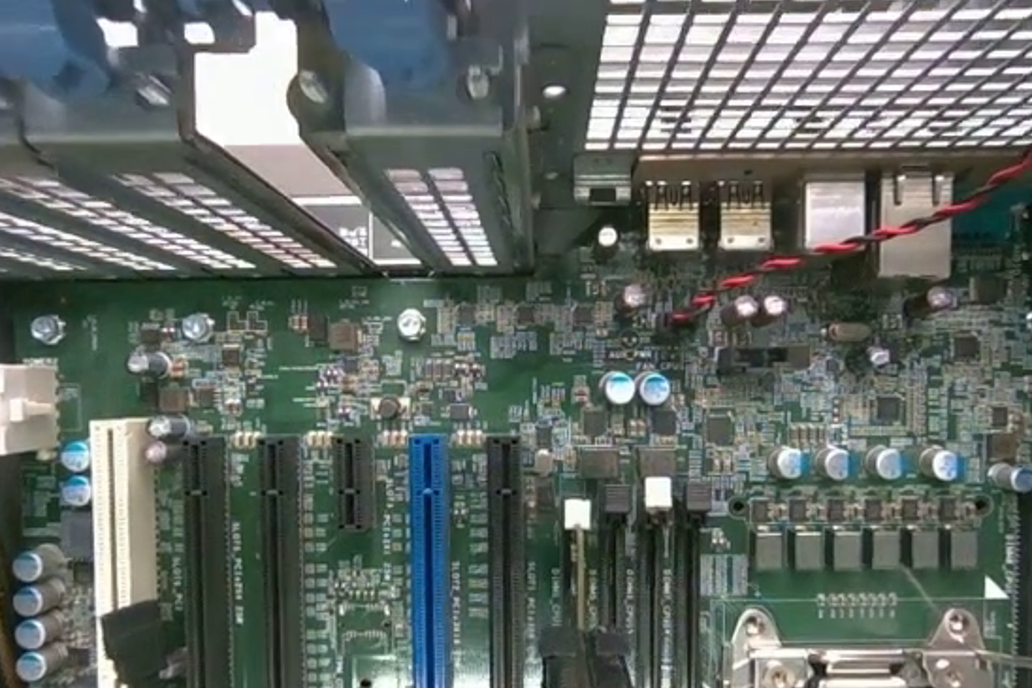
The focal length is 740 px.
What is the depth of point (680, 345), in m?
0.201
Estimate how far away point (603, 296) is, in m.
0.201
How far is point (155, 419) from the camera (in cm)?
19.3
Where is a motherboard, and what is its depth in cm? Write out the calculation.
Location: (362, 483)
Endpoints: (59, 558), (1018, 500)
Span in the image = sqrt((1018 - 59)^2 + (558 - 500)^2) = 961 px
Physical span: about 26.4 cm
Depth = focal length * physical span / span in the image = 740 * 26.4 / 961 = 20.3 cm
